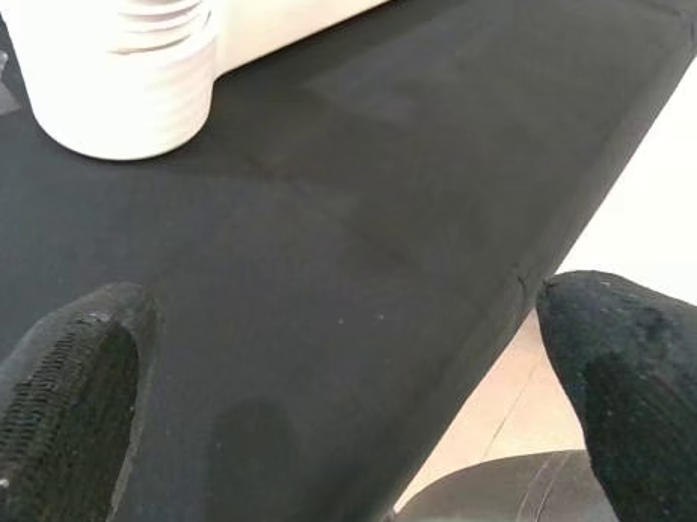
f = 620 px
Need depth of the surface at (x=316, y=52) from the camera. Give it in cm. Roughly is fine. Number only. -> 27
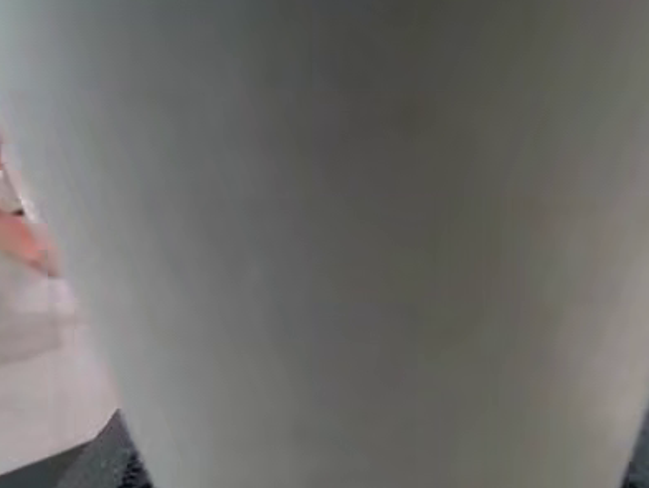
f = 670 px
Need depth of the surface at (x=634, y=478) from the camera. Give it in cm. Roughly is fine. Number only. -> 6
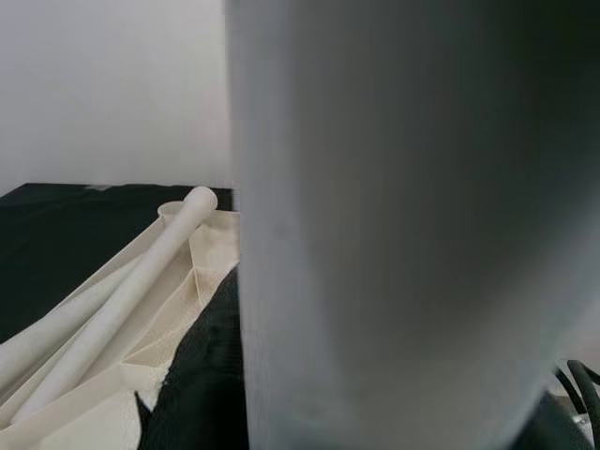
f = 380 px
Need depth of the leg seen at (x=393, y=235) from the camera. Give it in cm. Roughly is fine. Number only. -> 5
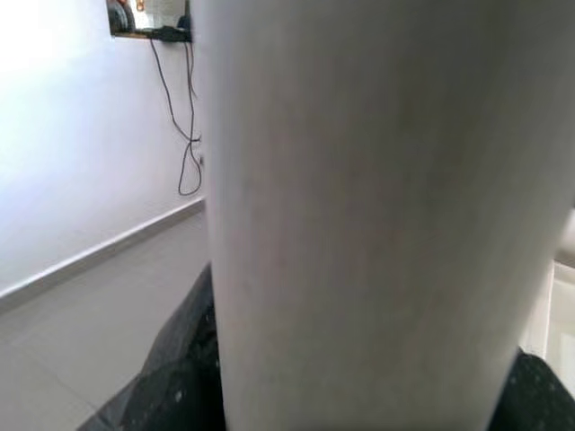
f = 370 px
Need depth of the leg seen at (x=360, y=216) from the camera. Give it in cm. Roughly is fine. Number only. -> 5
